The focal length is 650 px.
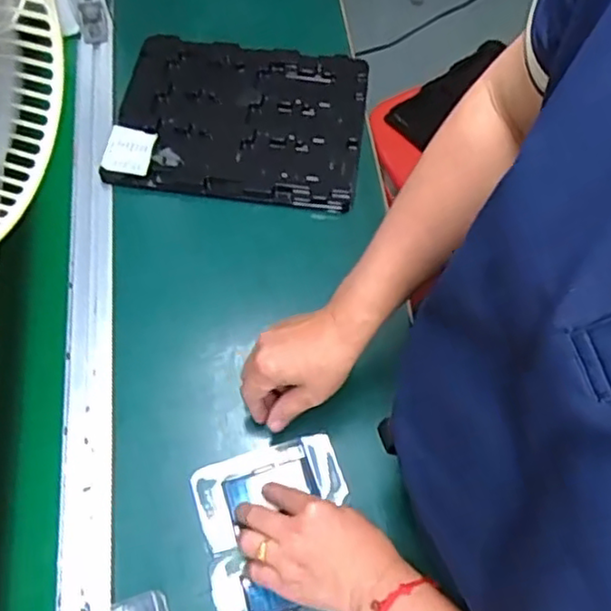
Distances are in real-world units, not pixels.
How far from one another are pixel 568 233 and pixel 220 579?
41.3 centimetres

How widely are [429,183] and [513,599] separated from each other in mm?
274

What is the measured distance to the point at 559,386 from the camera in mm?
250

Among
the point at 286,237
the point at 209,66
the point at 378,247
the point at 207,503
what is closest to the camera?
the point at 378,247

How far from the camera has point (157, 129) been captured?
2.449 ft

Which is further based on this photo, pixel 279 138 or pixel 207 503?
pixel 279 138

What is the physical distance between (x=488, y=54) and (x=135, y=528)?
99.9cm

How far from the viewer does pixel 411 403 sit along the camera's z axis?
42.7 centimetres

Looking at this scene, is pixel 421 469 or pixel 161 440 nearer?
pixel 421 469

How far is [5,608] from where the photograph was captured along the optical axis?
0.534 m

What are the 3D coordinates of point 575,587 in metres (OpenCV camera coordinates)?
(0.106, 0.111, 0.256)

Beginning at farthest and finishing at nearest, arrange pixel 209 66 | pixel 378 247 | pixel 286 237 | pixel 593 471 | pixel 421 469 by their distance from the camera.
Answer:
pixel 209 66
pixel 286 237
pixel 378 247
pixel 421 469
pixel 593 471

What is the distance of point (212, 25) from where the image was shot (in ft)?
2.847

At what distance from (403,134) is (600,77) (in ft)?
2.832

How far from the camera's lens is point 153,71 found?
78.7 cm

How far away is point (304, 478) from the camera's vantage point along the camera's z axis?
572mm

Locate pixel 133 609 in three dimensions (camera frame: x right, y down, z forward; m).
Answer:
(-0.133, 0.236, 0.507)

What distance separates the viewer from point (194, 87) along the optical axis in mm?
773

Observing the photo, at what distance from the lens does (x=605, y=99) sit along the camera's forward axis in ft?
0.792

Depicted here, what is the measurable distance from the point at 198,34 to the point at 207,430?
0.546m

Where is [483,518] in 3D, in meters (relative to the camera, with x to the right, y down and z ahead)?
(0.092, 0.110, 0.339)

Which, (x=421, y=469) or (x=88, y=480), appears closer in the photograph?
(x=421, y=469)

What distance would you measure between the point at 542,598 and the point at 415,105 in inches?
37.43
